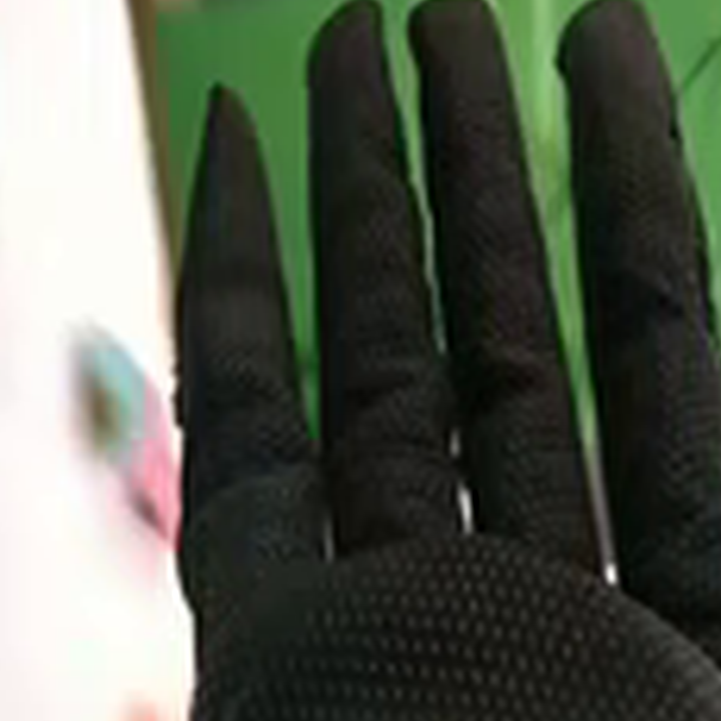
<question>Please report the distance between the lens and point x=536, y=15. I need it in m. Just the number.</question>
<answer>1.508</answer>
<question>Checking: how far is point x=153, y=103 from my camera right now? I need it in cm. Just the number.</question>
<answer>51.2</answer>
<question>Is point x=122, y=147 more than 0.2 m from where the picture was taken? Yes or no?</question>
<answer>yes</answer>
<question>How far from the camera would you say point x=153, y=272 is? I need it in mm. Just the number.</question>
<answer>483</answer>
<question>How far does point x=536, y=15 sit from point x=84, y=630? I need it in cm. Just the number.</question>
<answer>136.1</answer>
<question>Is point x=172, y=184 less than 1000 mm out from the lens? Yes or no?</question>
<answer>yes</answer>
